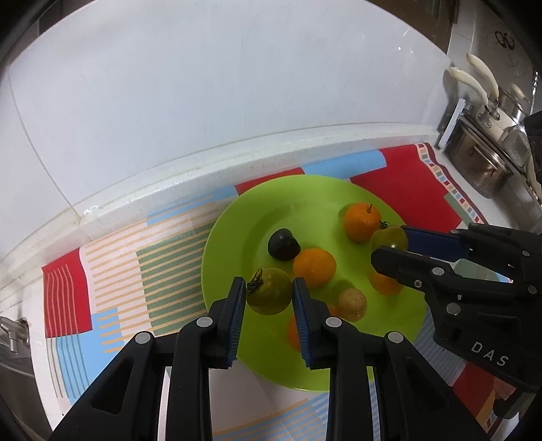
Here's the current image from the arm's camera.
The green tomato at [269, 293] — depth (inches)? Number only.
4.2
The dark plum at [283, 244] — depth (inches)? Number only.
6.8
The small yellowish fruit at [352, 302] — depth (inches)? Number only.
5.6
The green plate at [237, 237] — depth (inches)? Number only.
7.4
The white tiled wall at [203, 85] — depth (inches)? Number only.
5.5
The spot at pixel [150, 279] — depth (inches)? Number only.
6.8
